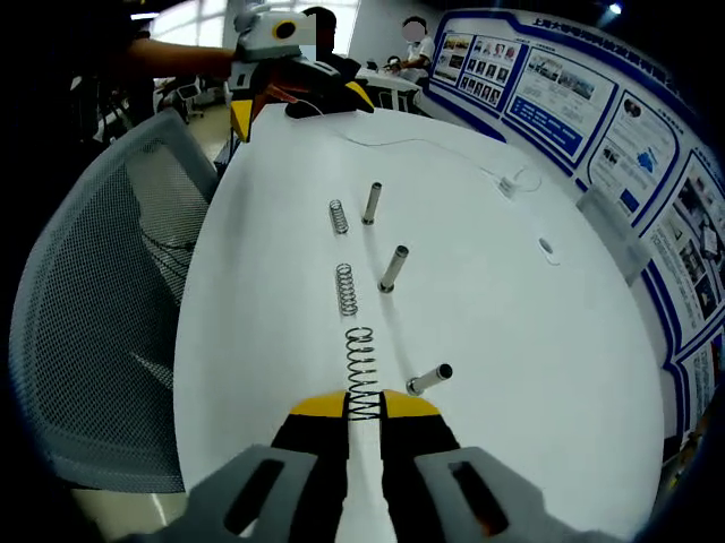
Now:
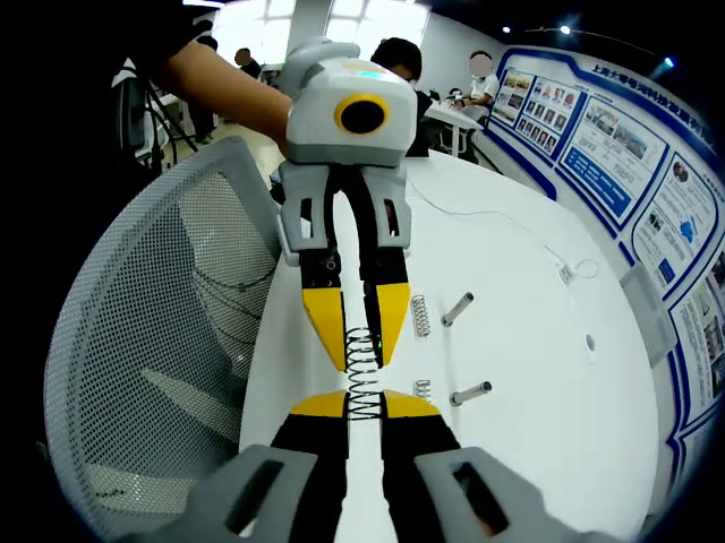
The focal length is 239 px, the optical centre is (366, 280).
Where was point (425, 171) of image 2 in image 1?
[349, 120]
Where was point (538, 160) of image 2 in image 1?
[484, 113]
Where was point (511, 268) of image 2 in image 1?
[438, 181]
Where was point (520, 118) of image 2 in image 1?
[462, 76]
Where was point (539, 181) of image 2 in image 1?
[487, 133]
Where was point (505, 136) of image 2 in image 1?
[448, 95]
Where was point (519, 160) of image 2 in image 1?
[464, 115]
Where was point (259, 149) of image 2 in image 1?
[204, 146]
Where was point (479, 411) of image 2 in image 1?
[413, 297]
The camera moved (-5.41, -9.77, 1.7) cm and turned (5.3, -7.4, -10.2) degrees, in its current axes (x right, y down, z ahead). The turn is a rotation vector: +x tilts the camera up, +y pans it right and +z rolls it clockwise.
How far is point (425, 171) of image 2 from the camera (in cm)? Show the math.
Match in image 1: (349, 120)
Lens distortion: too large to triangulate
Estimated depth ≈ 57.1 cm
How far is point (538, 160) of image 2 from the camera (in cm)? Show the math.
Match in image 1: (484, 113)
Lens distortion: too large to triangulate
Estimated depth ≈ 220.1 cm
